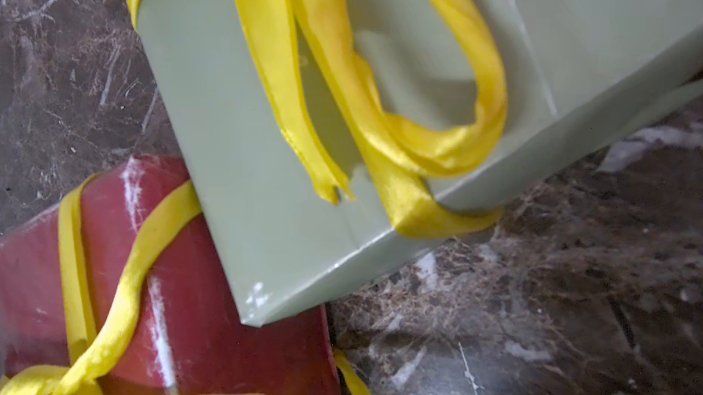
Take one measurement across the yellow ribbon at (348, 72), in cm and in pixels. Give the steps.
True size ≈ 4.8 cm
Endpoints: (270, 103), (483, 19)
Size in pixels = √((483 − 270)² + (103 − 19)²) = 229 px
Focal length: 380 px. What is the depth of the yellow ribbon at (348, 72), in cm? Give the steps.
Depth = focal length × true size / size in pixels = 380 × 4.8 / 229 = 8.0 cm
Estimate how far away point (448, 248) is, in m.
0.149
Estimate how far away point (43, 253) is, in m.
0.147
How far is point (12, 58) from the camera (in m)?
0.330
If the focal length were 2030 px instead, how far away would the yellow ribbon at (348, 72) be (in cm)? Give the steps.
Depth = focal length × true size / size in pixels = 2030 × 4.8 / 229 = 42.6 cm
